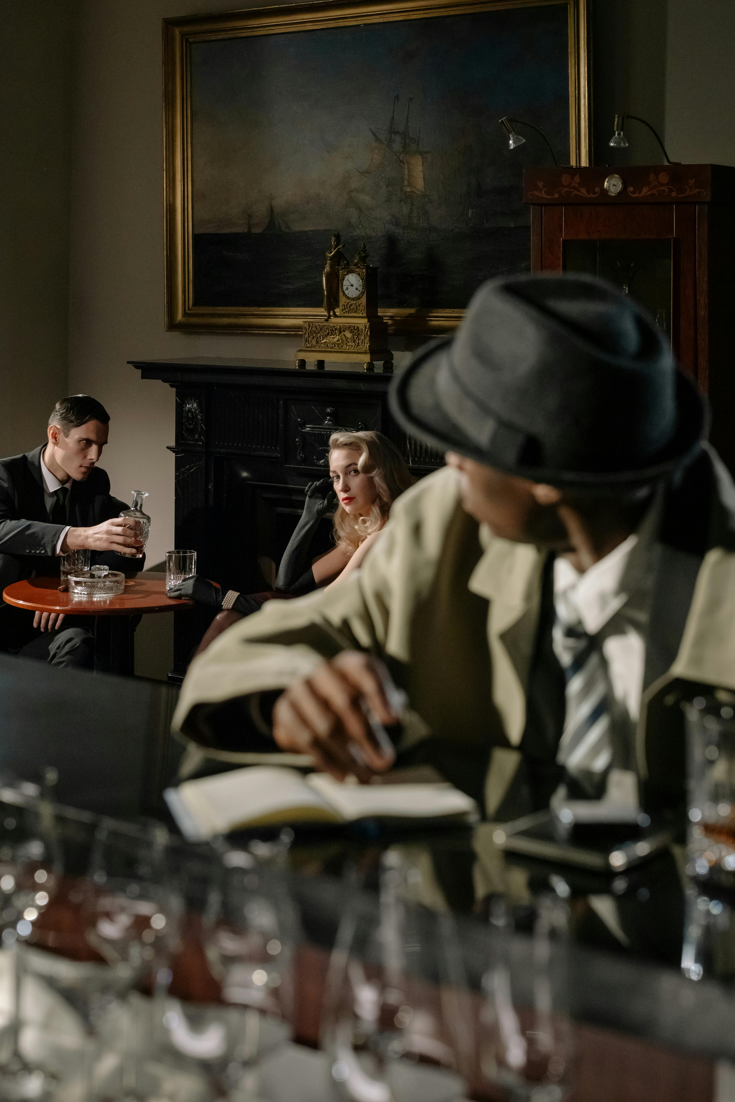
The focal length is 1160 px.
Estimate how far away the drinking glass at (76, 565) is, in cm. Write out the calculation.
Edges: (67, 553), (67, 580)
Physical span ~ 10.5 cm
Span in the image = 580 - 553 = 27 px
Depth = focal length * physical span / span in the image = 1160 * 10.5 / 27 = 451.1 cm
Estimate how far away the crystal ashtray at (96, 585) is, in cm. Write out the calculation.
Edges: (68, 583), (124, 583)
Physical span ~ 21.2 cm
Span in the image = 124 - 68 = 56 px
Depth = focal length * physical span / span in the image = 1160 * 21.2 / 56 = 439.1 cm
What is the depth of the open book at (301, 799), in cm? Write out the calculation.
Edges: (168, 807), (455, 788)
Physical span ~ 28.2 cm
Span in the image = sqrt((455 - 168)**2 + (807 - 788)**2) = 288 px
Depth = focal length * physical span / span in the image = 1160 * 28.2 / 288 = 113.6 cm
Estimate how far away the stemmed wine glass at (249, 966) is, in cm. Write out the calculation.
Edges: (236, 845), (251, 1101)
Physical span ~ 18.5 cm
Span in the image = sqrt((251 - 236)**2 + (1101 - 845)**2) = 256 px
Depth = focal length * physical span / span in the image = 1160 * 18.5 / 256 = 83.8 cm
